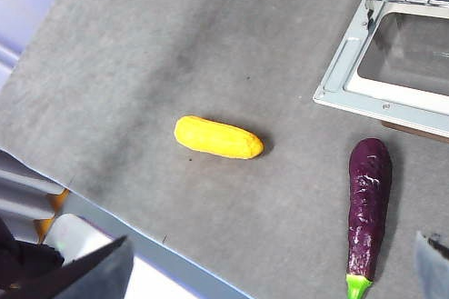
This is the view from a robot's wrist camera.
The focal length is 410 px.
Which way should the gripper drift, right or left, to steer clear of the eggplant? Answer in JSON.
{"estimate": "left"}
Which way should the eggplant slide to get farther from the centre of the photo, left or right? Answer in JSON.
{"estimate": "right"}
